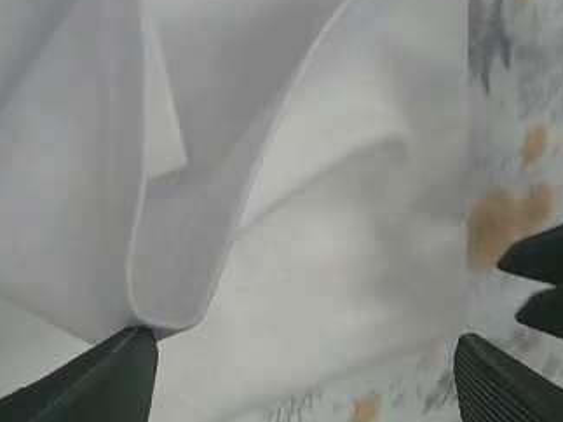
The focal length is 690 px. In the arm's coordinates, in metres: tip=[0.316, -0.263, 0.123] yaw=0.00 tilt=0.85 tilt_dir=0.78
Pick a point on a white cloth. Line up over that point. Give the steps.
White cloth: at (197, 61)
Going straight down, the gripper lands at: (90, 229)
Offset right in the picture ≈ 0.036 m
Offset up in the picture ≈ 0.055 m
Picture right, in the arm's axes = (cos(yaw), sin(yaw)) = (cos(0.00), sin(0.00)) = (1.000, 0.000)
Picture up, in the arm's axes = (-sin(yaw), cos(yaw)) = (0.000, 1.000)
Move = offset right × picture right + offset up × picture up = 0.036 × (1.000, 0.000) + 0.055 × (0.000, 1.000) = (0.036, 0.055) m
New position = tip + move = (0.316, -0.263) + (0.036, 0.055) = (0.352, -0.208) m
Length of the move = √(0.036² + 0.055²) = 0.066 m
Lined up before moving (within 0.02 m)? 0.066 ≥ 0.02, so no
